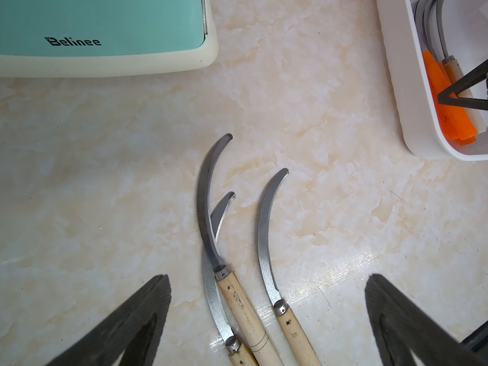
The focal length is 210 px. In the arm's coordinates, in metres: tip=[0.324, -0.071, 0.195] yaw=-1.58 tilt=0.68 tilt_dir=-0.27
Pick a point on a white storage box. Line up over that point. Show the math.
White storage box: at (400, 84)
Going straight down, the gripper lands at: (236, 237)
Gap right in the image ≈ 0.251 m
Gap up in the image ≈ 0.212 m
Image right, in the arm's axes = (cos(yaw), sin(yaw)) = (cos(-1.58), sin(-1.58)) = (-0.009, -1.000)
Image up, in the arm's axes = (-sin(yaw), cos(yaw)) = (1.000, -0.009)
Move = gap right × image right + gap up × image up = 0.251 × (-0.009, -1.000) + 0.212 × (1.000, -0.009) = (0.210, -0.253) m
New position = tip + move = (0.324, -0.071) + (0.210, -0.253) = (0.534, -0.324) m
Length of the move = √(0.210² + (-0.253)²) = 0.329 m
Already lined up (within 0.02 m)? 0.329 ≥ 0.02, so no
